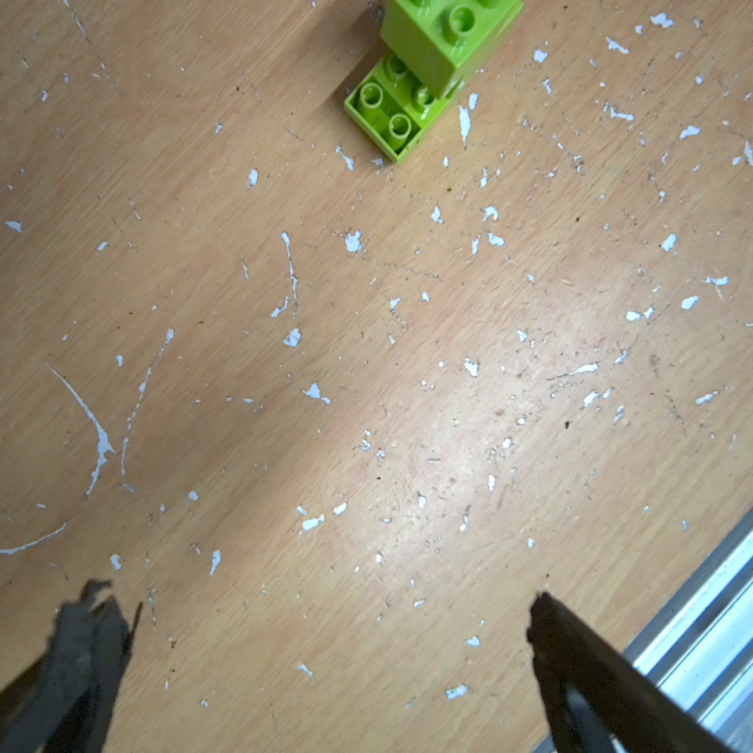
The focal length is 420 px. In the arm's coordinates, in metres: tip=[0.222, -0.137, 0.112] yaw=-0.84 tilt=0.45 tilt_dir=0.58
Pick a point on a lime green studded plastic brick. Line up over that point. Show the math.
Lime green studded plastic brick: at (391, 105)
Spot straight below the gripper: (304, 490)
Gap right in the image ~ 0.037 m
Gap up in the image ~ 0.158 m
Image right, in the arm's axes = (cos(yaw), sin(yaw)) = (cos(-0.84), sin(-0.84)) = (0.667, -0.745)
Image up, in the arm's axes = (-sin(yaw), cos(yaw)) = (0.745, 0.667)
Move = gap right * image right + gap up * image up = 0.037 * (0.667, -0.745) + 0.158 * (0.745, 0.667) = (0.142, 0.078) m
Goal = tip + move = (0.222, -0.137) + (0.142, 0.078) = (0.364, -0.059) m
Distance to move = sqrt(0.142**2 + 0.078**2) = 0.162 m
Lined up to begin with (within 0.02 m)? 0.162 >= 0.02, so no
